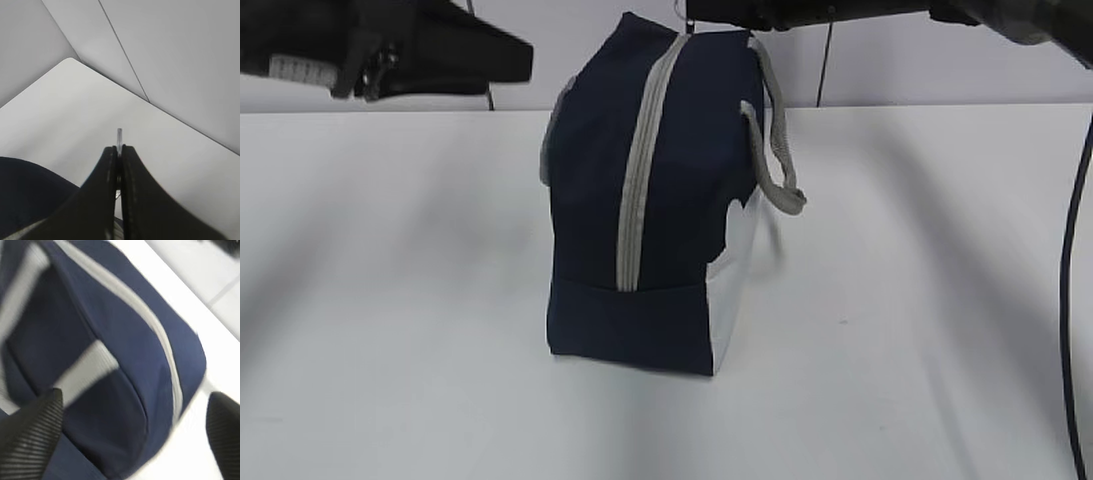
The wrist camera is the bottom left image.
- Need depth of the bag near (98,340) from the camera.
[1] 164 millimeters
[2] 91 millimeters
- 1
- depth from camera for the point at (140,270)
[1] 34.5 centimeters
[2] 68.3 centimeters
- 2
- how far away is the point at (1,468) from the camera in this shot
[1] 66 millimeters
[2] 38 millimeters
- 1
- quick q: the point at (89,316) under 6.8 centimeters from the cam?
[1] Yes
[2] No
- 2
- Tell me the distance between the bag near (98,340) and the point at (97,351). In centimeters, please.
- 0.8 centimeters
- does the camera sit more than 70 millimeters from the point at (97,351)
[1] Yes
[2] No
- 1
